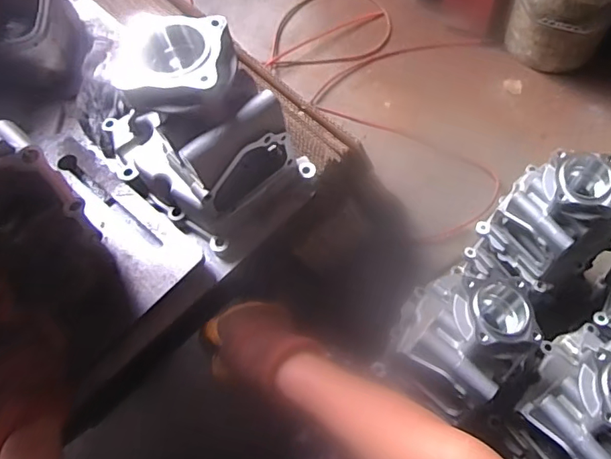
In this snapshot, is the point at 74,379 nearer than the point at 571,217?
Yes

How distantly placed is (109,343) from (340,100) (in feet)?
3.18

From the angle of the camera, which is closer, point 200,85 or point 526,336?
point 200,85

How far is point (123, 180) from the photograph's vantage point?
2.023ft

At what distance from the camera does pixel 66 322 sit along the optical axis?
50.4 cm

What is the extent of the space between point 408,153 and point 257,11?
68.8 centimetres

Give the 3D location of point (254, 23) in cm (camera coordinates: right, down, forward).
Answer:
(-15.0, -61.8, 147.7)

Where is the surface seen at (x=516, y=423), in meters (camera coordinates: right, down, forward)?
(0.297, 0.271, 0.685)

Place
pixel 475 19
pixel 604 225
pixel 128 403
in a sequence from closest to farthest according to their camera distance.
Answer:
1. pixel 604 225
2. pixel 128 403
3. pixel 475 19

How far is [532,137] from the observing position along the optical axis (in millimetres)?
1163

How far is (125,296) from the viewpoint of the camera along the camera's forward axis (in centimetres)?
53.8

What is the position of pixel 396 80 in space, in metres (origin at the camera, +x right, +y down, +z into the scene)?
(0.251, -0.411, 1.326)

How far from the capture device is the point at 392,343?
732mm

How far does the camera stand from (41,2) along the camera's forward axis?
65.9 centimetres

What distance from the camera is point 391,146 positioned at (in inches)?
49.33

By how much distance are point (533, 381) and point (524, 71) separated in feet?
3.09

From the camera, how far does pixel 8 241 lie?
0.51 metres

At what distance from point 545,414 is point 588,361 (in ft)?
0.28

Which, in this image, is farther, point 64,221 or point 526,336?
point 526,336

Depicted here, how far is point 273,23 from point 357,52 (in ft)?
0.92

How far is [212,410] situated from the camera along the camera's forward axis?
1.03 meters

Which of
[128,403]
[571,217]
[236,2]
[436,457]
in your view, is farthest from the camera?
[236,2]

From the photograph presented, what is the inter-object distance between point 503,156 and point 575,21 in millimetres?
402
